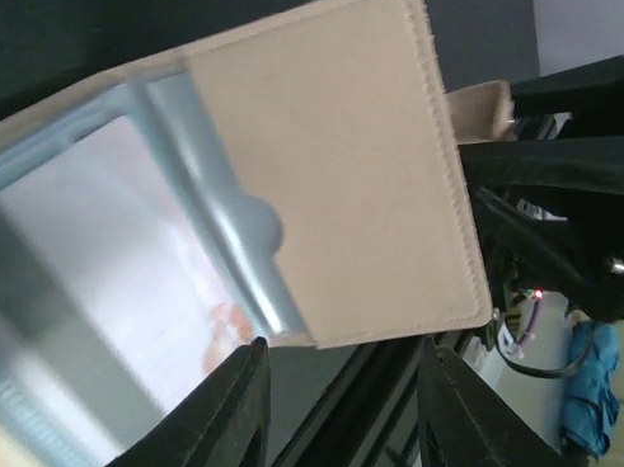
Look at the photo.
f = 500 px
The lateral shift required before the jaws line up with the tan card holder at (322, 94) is 6 millimetres to the left.
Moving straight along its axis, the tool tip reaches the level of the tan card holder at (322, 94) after 46 millimetres.
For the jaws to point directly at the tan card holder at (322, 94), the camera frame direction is up.
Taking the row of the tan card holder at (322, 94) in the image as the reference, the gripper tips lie below it.
